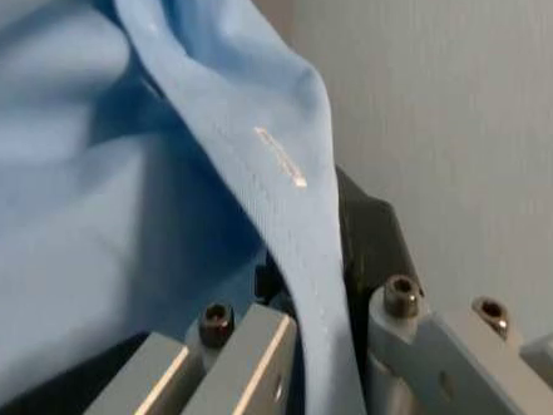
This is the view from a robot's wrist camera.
What's the depth of the surface at 415,50 in this frame (inches)?

18.5 inches or so.

If I'm looking through this camera, how far away is the surface at 431,177 (inches)?

The camera is 18.3 inches from the surface at 431,177.

What distance separates the surface at 504,36 from the surface at 503,283 (inches)?

approx 8.1 inches

Estimate depth: the surface at 389,69. In inches, please.

It's roughly 18.5 inches from the lens.

Depth reading at the surface at 503,283 (inches)?

Roughly 17.1 inches.

What's the depth of the surface at 504,36 in this frame (inches)?

Its depth is about 17.5 inches.

